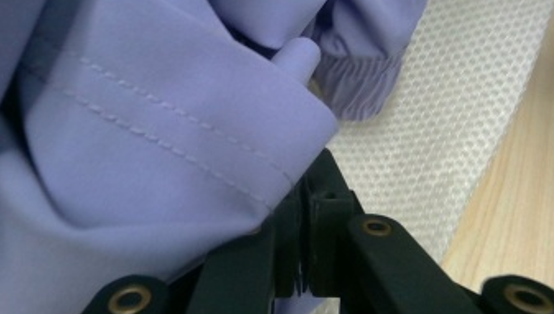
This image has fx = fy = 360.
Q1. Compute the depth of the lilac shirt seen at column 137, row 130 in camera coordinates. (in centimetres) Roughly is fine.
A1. Measured from the camera, the lilac shirt seen at column 137, row 130 is 7cm away.

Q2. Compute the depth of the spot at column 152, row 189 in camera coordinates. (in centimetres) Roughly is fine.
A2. Measured from the camera, the spot at column 152, row 189 is 7cm away.

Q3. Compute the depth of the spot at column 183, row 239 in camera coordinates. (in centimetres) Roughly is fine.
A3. Measured from the camera, the spot at column 183, row 239 is 7cm away.

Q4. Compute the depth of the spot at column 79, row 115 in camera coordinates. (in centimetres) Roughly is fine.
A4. Measured from the camera, the spot at column 79, row 115 is 7cm away.

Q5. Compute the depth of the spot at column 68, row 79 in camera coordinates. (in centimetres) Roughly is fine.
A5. Measured from the camera, the spot at column 68, row 79 is 7cm away.

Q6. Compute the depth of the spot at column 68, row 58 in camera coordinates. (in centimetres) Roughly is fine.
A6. Measured from the camera, the spot at column 68, row 58 is 7cm away.

